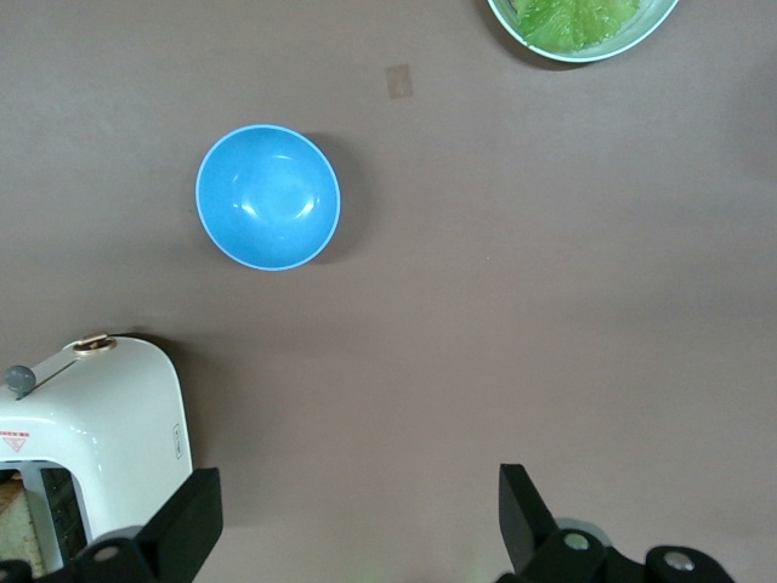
The real-world width of the sky-blue bowl at pixel (x=268, y=191) is close to 0.131 metres.
The distance between the lens and the sky-blue bowl at pixel (x=268, y=191) is 0.478 metres.
